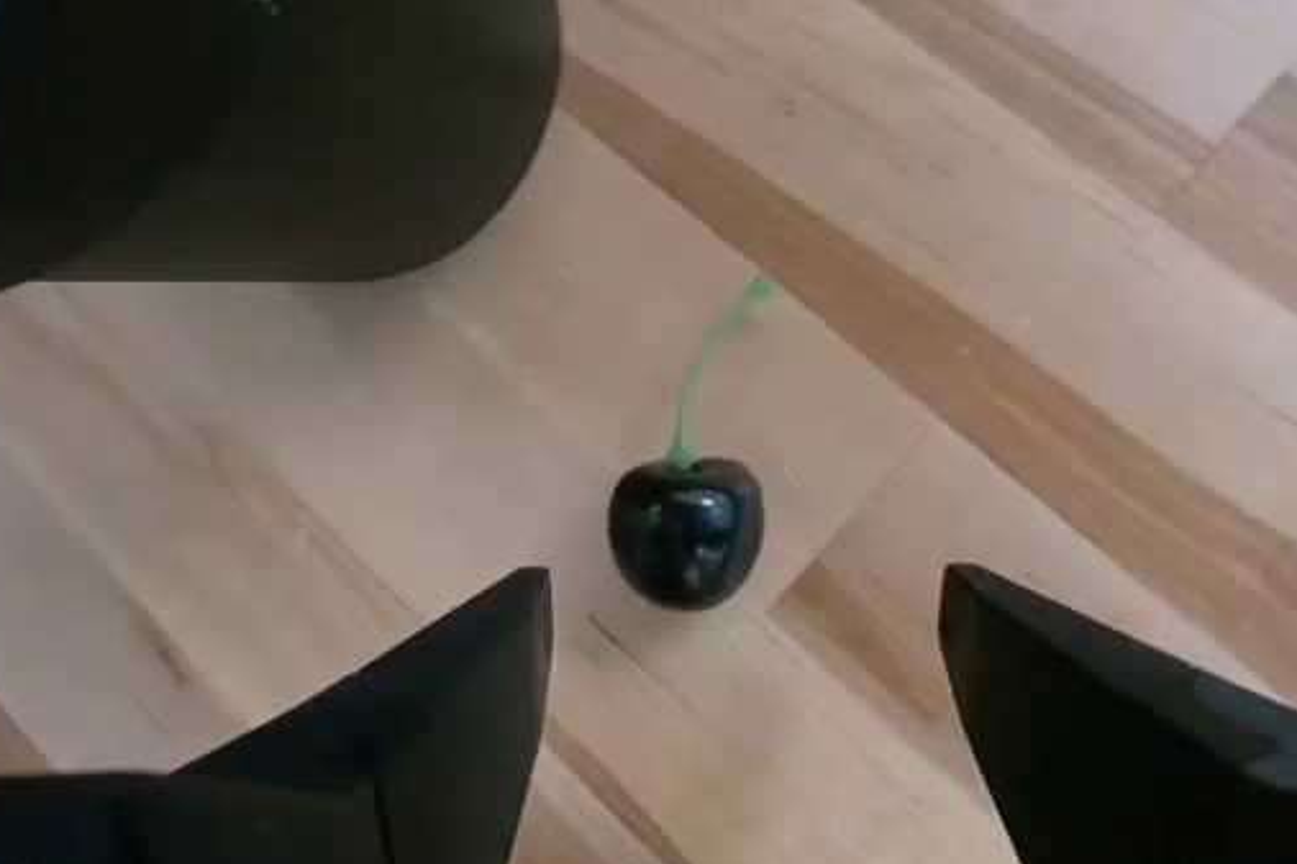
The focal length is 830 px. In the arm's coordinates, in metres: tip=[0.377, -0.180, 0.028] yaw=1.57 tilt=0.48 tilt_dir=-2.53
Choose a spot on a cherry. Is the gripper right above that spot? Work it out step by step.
Cherry: at (683, 529)
Where the gripper would land: (797, 572)
Error right in the picture ≈ -0.014 m
Error up in the picture ≈ 0.008 m
Picture right, in the arm's axes = (cos(yaw), sin(yaw)) = (cos(1.57), sin(1.57)) = (0.001, 1.000)
Picture up, in the arm's axes = (-sin(yaw), cos(yaw)) = (-1.000, 0.001)
Move = error right × picture right + error up × picture up = -0.014 × (0.001, 1.000) + 0.008 × (-1.000, 0.001) = (-0.008, -0.014) m
New position = tip + move = (0.377, -0.180) + (-0.008, -0.014) = (0.369, -0.194) m
Distance to move = √((-0.008)² + (-0.014)²) = 0.016 m
Lined up (within 0.02 m)? 0.016 < 0.02, so yes
